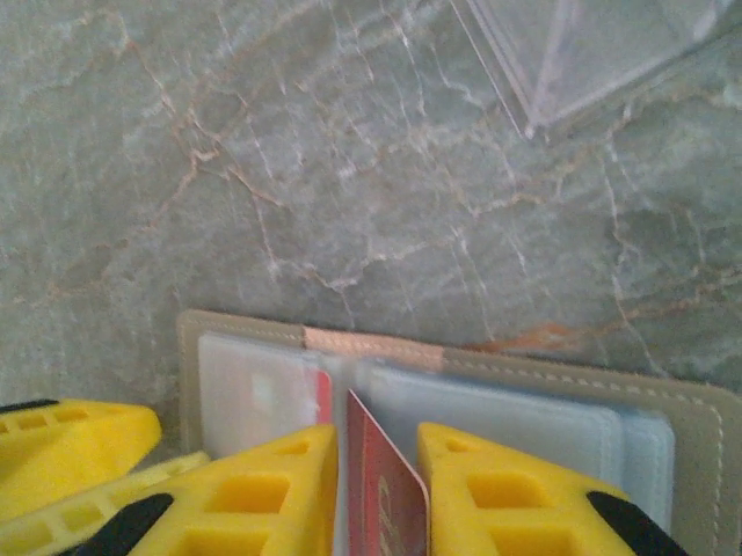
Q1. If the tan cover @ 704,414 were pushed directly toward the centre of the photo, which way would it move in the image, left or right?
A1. left

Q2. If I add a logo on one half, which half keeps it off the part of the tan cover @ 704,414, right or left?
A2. left

